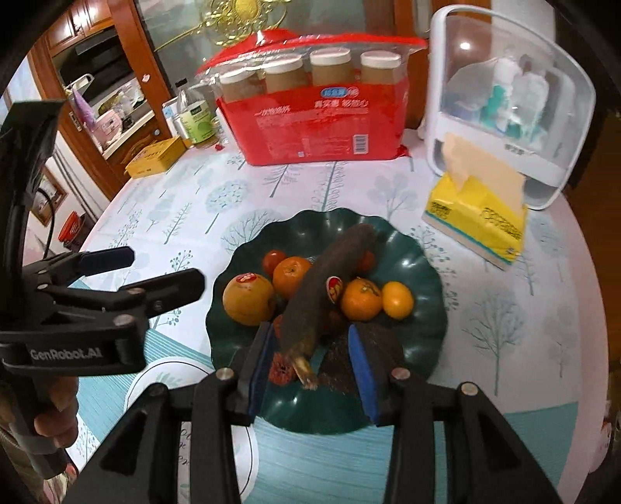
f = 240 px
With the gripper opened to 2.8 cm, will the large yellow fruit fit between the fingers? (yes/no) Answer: no
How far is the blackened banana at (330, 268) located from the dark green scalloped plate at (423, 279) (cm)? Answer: 10.1
